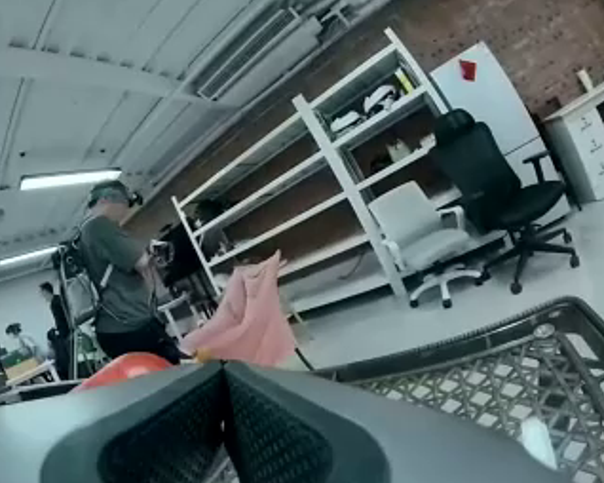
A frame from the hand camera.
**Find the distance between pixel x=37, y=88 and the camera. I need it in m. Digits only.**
1.46

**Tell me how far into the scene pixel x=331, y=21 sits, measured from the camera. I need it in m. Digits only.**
2.56

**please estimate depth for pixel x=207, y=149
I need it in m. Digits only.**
3.74

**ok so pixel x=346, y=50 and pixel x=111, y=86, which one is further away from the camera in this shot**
pixel x=346, y=50

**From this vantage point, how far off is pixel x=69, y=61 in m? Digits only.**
1.44

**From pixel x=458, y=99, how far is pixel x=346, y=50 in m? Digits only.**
1.41

